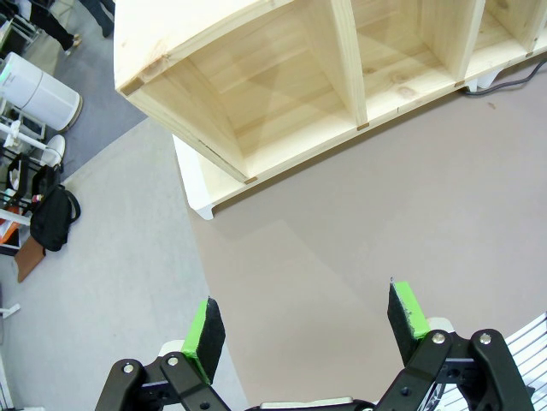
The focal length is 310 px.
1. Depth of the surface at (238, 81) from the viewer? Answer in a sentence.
Judging by eye, the surface at (238, 81) is 0.51m from the camera.
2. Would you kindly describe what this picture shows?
A black gripper with green-edged fingers is held in front of an empty light wooden shelf unit, with a bag, a white cylindrical object and people's legs in the background.
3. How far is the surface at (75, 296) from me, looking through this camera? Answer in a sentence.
The image puts the surface at (75, 296) at a depth of 1.69m.
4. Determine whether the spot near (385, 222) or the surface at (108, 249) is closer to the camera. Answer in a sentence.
Between the spot near (385, 222) and the surface at (108, 249), the one more in the foreground is the spot near (385, 222).
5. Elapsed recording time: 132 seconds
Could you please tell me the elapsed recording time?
The elapsed recording time is 132 seconds.
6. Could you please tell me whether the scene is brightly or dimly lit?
It is brightly lit.
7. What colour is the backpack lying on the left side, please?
The backpack is black.
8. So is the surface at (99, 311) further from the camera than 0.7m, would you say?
Yep
